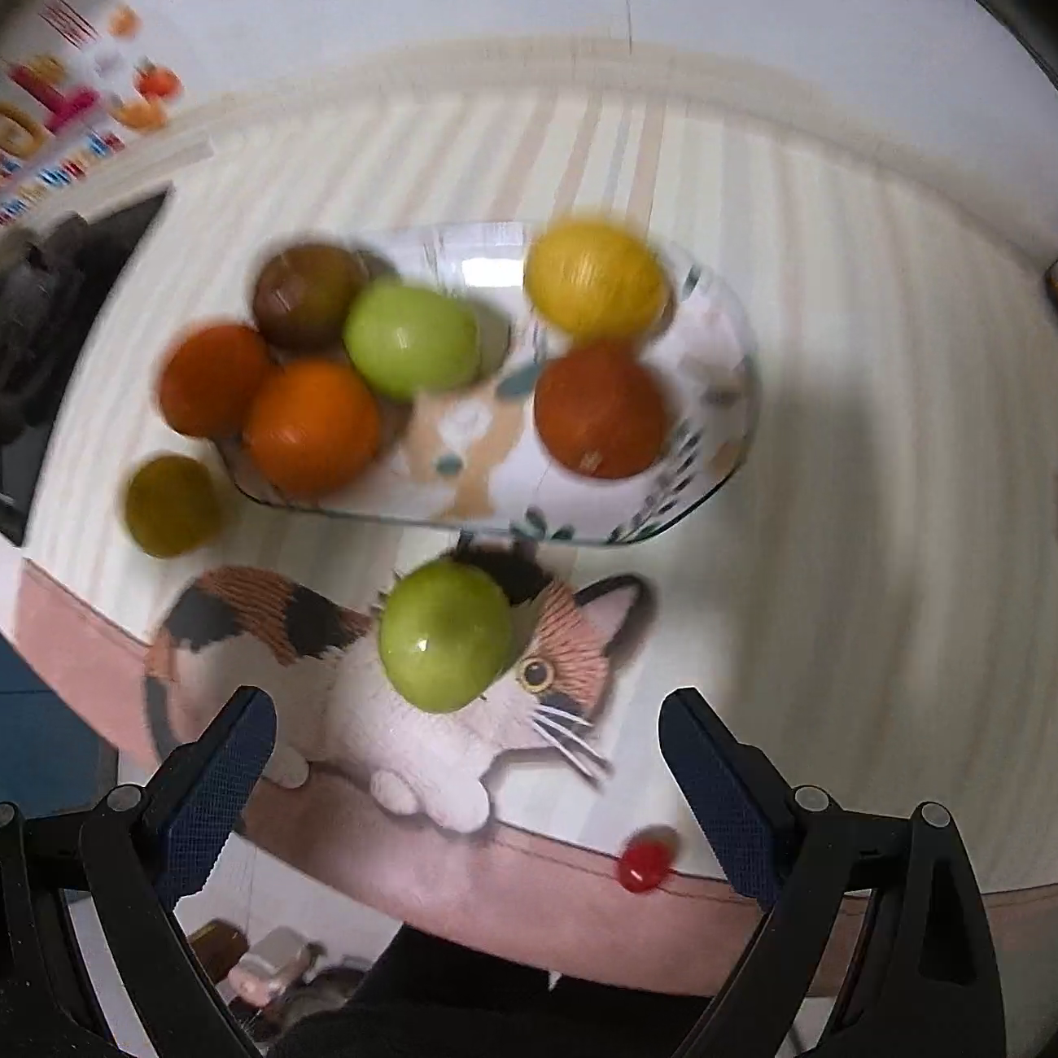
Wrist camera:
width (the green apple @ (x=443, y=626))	5.5 cm.
